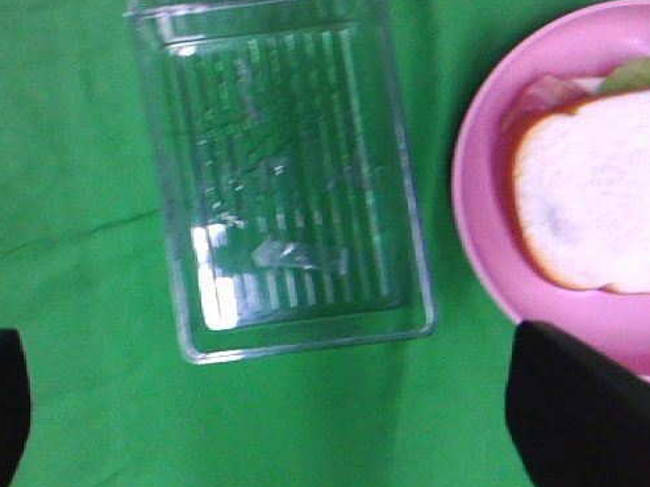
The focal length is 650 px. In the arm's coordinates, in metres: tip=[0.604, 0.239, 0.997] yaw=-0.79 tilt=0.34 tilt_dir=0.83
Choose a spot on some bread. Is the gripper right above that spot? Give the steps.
Bread: pixel (601, 162)
Where the gripper would land: (265, 244)
Error right in the picture ≈ 0.179 m
Error up in the picture ≈ 0.049 m
Picture right, in the arm's axes = (cos(yaw), sin(yaw)) = (cos(-0.79), sin(-0.79)) = (0.704, -0.710)
Picture up, in the arm's axes = (-sin(yaw), cos(yaw)) = (0.710, 0.704)
Move = error right × picture right + error up × picture up = 0.179 × (0.704, -0.710) + 0.049 × (0.710, 0.704) = (0.161, -0.093) m
Goal = tip + move = (0.604, 0.239) + (0.161, -0.093) = (0.765, 0.146) m
Length of the move = √(0.161² + (-0.093)²) = 0.186 m
Lined up (within 0.02 m)? 0.186 ≥ 0.02, so no
